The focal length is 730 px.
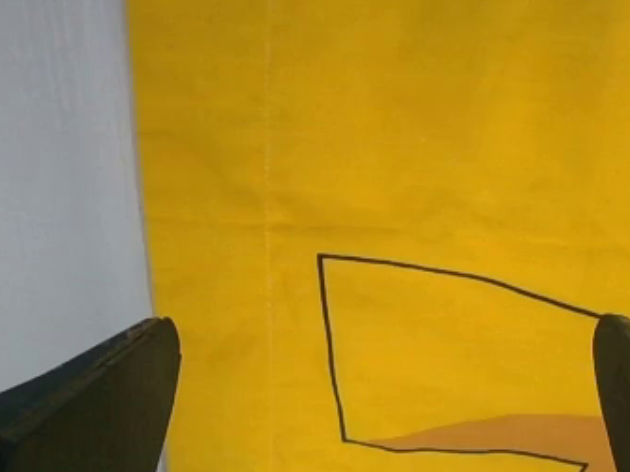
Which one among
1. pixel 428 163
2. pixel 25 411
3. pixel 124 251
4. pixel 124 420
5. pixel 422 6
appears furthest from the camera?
pixel 124 251

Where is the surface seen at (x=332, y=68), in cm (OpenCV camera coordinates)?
(0.6, -5.2, 22.8)

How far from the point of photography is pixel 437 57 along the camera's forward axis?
224 mm

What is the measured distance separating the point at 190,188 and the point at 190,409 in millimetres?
96

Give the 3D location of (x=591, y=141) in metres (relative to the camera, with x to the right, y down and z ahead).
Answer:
(0.091, -0.031, 0.234)

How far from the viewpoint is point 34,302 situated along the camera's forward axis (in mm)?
276

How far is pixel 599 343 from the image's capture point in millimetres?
142

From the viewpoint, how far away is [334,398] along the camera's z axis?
28.8cm

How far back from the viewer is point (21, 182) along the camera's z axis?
9.98 inches

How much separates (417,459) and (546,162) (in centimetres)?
13.8

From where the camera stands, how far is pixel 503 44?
0.726 feet

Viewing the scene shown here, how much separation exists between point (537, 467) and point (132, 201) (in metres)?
0.196

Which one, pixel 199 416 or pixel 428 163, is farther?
pixel 199 416

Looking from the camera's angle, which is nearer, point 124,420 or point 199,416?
point 124,420

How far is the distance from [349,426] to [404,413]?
2.3 cm

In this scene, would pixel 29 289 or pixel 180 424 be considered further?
pixel 180 424

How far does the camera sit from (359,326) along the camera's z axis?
0.893 feet

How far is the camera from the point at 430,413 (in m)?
0.290

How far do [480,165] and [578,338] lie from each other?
0.270 feet

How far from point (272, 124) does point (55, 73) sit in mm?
69

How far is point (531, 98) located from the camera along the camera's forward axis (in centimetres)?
22.9

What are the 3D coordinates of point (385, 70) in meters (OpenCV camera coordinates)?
(0.022, -0.052, 0.227)

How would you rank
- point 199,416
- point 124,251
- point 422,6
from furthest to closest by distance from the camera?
point 199,416, point 124,251, point 422,6
